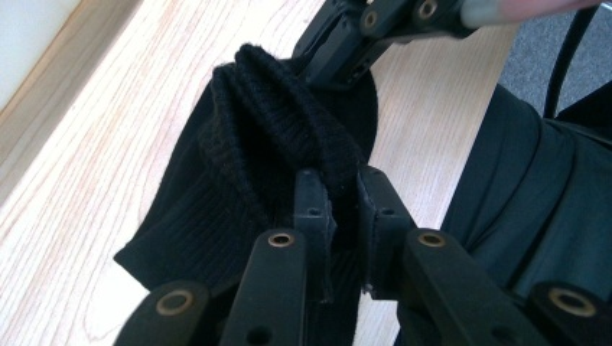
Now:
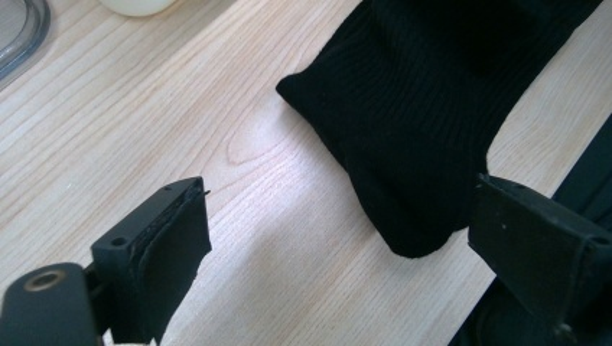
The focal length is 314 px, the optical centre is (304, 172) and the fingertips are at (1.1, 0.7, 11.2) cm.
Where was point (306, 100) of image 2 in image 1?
[147, 275]
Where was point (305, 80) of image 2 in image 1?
[143, 253]
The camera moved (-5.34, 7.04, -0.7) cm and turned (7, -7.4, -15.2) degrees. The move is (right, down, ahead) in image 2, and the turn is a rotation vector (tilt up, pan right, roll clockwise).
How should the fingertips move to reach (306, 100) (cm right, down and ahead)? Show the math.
Match in image 1: (147, 275)
Lens distortion: small
Without the rotation = (147, 275) rotated by (-7, 7.4, 15.2) degrees = (164, 272)
Parallax in y = 272 - 100 = 172 px
Pixels from centre = 272 - 172 = 100 px
Depth = (focal length * move down - pixels from centre * move ahead) / parallax = (314 * 7.04 - 100 * (-0.7)) / 172 = (2210.56 - (-70)) / 172 = 2280.56 / 172 = 13.3 cm
Right of the camera = (x - centre x) * depth / focal length = (306 - 304) * 13.3 / 314 = 0.1 cm
Down from the camera = (y - centre y) * depth / focal length = (100 - 172) * 13.3 / 314 = -3.0 cm
From the fingertips = (right, down, depth) - fingertips = (0.1, -3.0, 13.3) - (1.1, 0.7, 11.2) = (-1.0, -3.7, 2.1) cm
Between the fingers? no
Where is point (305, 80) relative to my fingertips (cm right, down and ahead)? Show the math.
Match in image 1: (143, 253)
Lens distortion: small
Without the rotation = (143, 253) rotated by (-7, 7.4, 15.2) degrees = (167, 249)
Parallax in y = 249 - 80 = 169 px
Pixels from centre = 249 - 172 = 77 px
Depth = (focal length * move down - pixels from centre * move ahead) / parallax = (314 * 7.04 - 77 * (-0.7)) / 169 = (2210.56 - (-53.9)) / 169 = 2264.46 / 169 = 13.4 cm
Right of the camera = (x - centre x) * depth / focal length = (305 - 304) * 13.4 / 314 = 0.0 cm
Down from the camera = (y - centre y) * depth / focal length = (80 - 172) * 13.4 / 314 = -3.9 cm
From the fingertips = (right, down, depth) - fingertips = (0.0, -3.9, 13.4) - (1.1, 0.7, 11.2) = (-1.1, -4.6, 2.2) cm
Between the fingers? no
